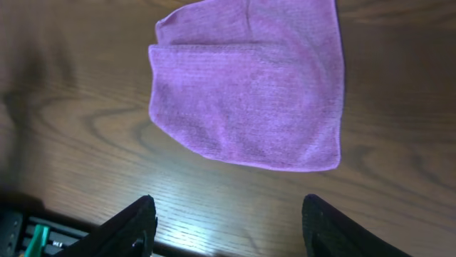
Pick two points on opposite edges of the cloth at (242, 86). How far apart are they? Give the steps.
Physical size ≈ 29.2 cm
Endpoints: (152, 86), (343, 86)
Apparent size = 343 - 152 = 191 px
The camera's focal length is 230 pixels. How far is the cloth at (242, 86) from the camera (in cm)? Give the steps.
Distance = focal length · physical size / apparent size = 230 · 29.2 / 191 = 35.2 cm
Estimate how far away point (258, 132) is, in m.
0.345
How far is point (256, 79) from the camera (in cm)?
35.5
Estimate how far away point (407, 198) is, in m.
0.301
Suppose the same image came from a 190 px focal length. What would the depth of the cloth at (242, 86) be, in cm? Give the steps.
Distance = focal length · physical size / apparent size = 190 · 29.2 / 191 = 29.0 cm
